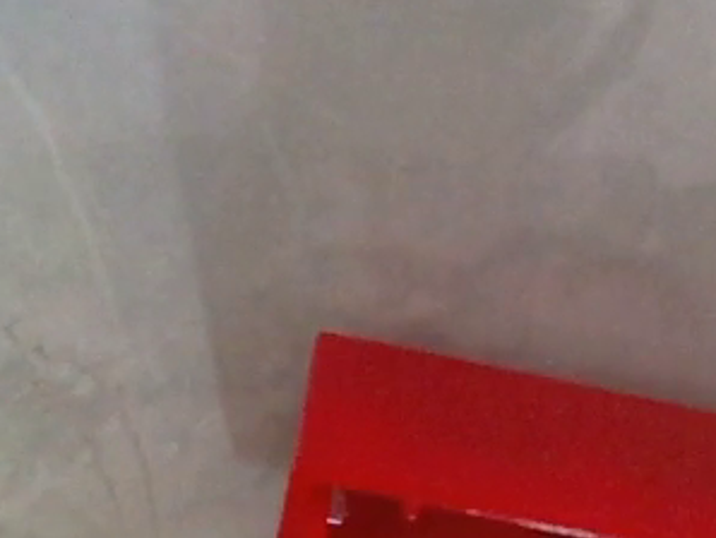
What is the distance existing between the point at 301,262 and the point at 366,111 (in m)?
0.013

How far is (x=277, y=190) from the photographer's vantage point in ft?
0.247

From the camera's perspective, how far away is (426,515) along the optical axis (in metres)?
0.070

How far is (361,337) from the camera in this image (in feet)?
0.259

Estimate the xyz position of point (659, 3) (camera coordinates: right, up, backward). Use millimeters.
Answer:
(22, 19, -69)

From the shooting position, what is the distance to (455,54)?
0.233 feet

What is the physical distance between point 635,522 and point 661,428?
0.046 ft

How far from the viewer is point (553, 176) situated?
0.243 ft

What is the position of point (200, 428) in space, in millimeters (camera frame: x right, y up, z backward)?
(-14, -14, -83)

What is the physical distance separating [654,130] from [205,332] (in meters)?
0.040

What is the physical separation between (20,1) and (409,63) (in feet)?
0.095

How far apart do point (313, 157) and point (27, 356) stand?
30 millimetres

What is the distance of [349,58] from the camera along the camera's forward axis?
0.235 ft

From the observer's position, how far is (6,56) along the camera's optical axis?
0.237 ft

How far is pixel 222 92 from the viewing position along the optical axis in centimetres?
7.3

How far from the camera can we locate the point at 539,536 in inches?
2.68

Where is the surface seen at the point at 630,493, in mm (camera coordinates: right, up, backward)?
(18, -15, -62)
